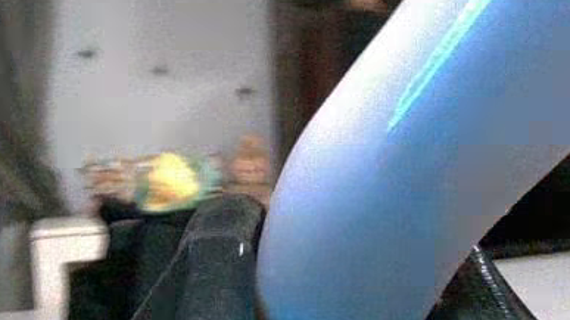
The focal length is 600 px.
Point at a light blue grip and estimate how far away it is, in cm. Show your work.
Position in the image: (427, 109)
Edges: (376, 36), (545, 171)
Size in the image = sqrt((545 - 376)**2 + (171 - 36)**2) = 216 px
Real size ~ 2.2 cm
Depth = focal length * real size / size in the image = 600 * 2.2 / 216 = 6.1 cm
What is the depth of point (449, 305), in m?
0.067
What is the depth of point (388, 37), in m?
0.063
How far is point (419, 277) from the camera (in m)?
0.061
